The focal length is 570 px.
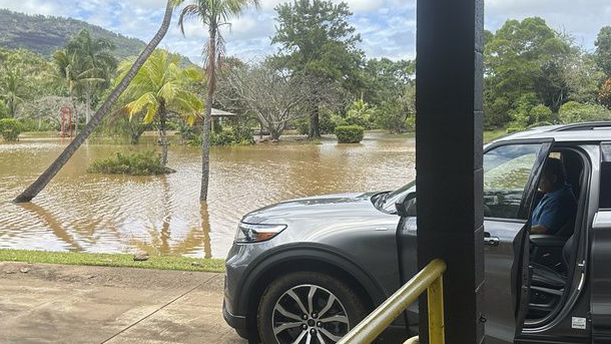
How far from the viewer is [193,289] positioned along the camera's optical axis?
19.4 feet

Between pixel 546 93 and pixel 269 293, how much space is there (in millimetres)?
43775

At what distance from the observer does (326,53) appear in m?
50.6

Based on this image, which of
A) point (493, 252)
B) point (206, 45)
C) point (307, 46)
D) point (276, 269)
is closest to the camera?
point (493, 252)

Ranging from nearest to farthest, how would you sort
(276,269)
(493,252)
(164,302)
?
(493,252)
(276,269)
(164,302)

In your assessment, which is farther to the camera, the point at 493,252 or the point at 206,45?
the point at 206,45

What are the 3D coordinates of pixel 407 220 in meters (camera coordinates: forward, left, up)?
(3.48, -0.61, -0.29)

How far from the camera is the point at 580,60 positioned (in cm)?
4235

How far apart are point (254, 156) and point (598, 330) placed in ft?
103

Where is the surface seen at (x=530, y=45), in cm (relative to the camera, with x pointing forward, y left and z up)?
(4480, -1749, 986)

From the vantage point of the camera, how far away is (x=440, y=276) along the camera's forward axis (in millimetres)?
2296

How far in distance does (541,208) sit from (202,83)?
1532 inches

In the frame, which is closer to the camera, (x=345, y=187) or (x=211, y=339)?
(x=211, y=339)

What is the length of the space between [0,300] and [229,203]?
41.9 feet

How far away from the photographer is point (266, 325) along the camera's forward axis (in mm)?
3789

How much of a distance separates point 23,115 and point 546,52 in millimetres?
55136

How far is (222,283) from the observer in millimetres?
6196

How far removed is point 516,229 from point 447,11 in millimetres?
1438

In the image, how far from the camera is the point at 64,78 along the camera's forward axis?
59.5m

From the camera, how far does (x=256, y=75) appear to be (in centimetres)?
4572

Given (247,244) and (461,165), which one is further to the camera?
(247,244)

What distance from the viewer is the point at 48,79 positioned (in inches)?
2659

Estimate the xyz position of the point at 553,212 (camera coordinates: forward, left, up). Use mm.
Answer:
(4076, -1729, -277)
